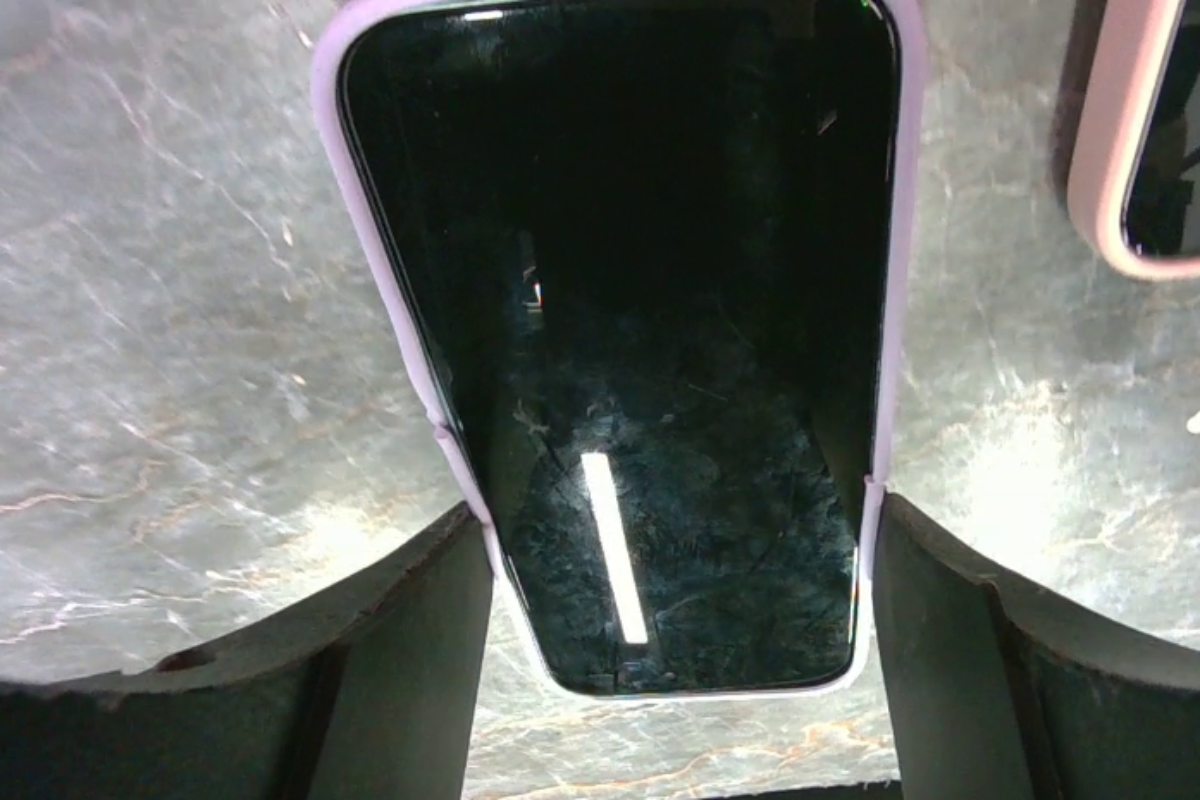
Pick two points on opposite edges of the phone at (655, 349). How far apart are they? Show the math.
Physical size ≈ 7.8 cm
Edge pixels: (402, 349), (897, 349)
Size in the image = 897 − 402 = 495 px
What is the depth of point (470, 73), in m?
0.092
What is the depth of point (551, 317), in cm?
11.3
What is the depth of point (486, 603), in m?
0.132
